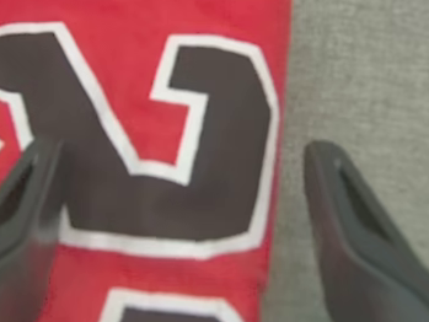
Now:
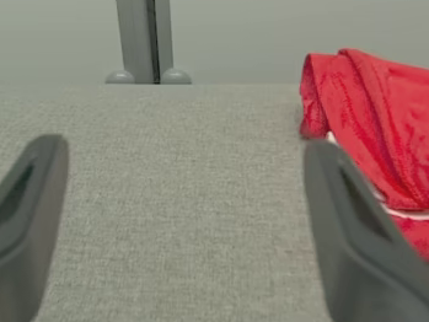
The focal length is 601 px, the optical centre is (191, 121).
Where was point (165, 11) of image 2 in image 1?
out of view
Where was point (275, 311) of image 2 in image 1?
out of view
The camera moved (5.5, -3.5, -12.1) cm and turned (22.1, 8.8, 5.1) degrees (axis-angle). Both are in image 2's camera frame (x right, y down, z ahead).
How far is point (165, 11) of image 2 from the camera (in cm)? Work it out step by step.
Match in image 1: out of view, so can't triangulate
Estimated depth ≈ 72.8 cm
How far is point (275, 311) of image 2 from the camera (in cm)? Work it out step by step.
Match in image 1: out of view, so can't triangulate
Estimated depth ≈ 24.6 cm
